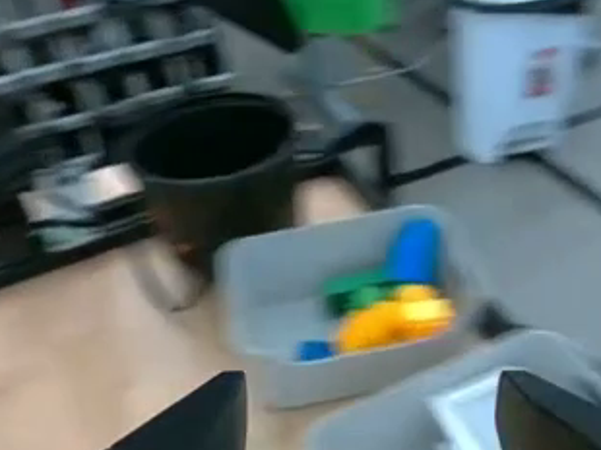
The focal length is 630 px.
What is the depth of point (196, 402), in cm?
9.0
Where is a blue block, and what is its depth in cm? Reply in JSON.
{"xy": [417, 239], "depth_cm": 53.7}
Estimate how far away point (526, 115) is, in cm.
215.8
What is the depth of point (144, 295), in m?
0.636
